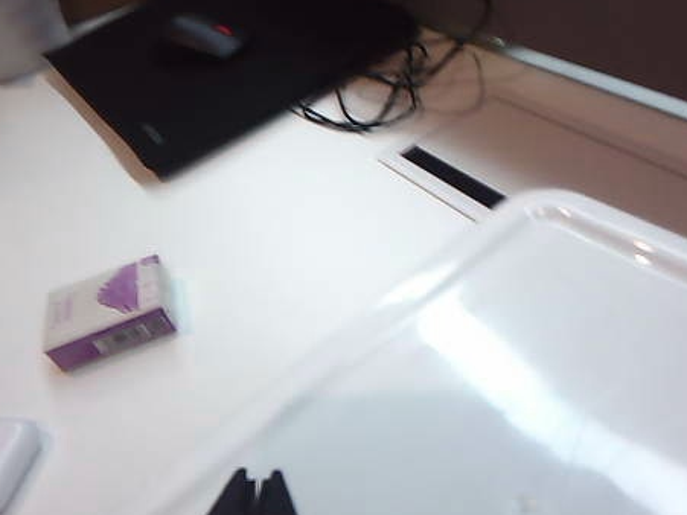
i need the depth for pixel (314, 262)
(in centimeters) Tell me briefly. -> In this image, the depth of pixel (314, 262) is roughly 45 cm.
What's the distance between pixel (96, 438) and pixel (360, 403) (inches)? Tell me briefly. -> The estimated distance from pixel (360, 403) to pixel (96, 438) is 11 in.
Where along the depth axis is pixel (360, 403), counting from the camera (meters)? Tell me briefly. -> From the lens, pixel (360, 403) is about 0.17 m away.
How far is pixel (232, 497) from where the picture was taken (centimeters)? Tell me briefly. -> The z-distance from the camera to pixel (232, 497) is 9 cm.
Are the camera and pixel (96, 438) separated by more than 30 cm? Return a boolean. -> true
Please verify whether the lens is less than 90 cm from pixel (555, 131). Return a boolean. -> true
